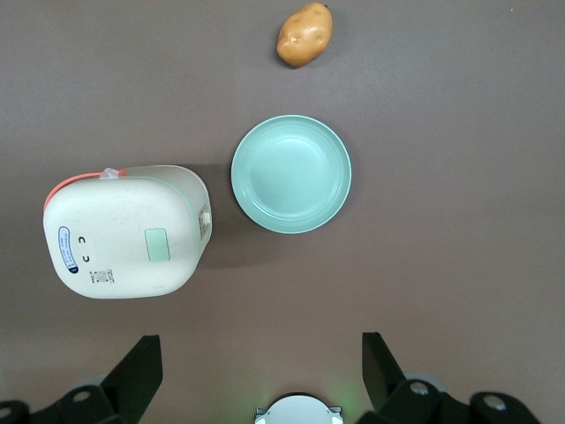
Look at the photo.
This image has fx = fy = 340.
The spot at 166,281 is eighteen centimetres above the tabletop.
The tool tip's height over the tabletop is forty-five centimetres.
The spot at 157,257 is eighteen centimetres above the tabletop.
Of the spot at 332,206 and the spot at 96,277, the spot at 96,277 is higher.
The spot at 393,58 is zero centimetres above the tabletop.
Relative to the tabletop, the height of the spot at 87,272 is nineteen centimetres.
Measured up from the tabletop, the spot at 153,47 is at zero centimetres.
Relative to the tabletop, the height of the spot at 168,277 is eighteen centimetres.
